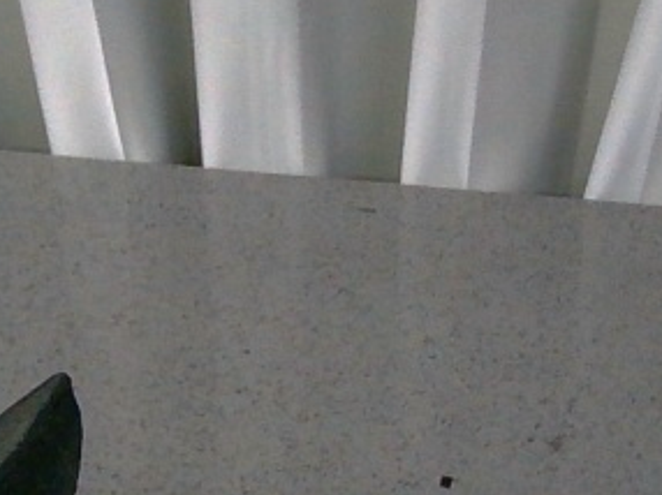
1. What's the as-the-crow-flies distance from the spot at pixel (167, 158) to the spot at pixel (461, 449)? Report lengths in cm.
It comes to 36.9 centimetres.
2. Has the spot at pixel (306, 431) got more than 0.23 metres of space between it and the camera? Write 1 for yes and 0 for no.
1
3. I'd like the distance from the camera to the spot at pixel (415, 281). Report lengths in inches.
That's 23.0 inches.
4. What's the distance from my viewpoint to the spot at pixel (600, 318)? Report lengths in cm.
The depth is 55.2 centimetres.
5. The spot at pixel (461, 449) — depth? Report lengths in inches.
About 18.2 inches.
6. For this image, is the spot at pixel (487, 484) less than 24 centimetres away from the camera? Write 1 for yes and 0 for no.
0
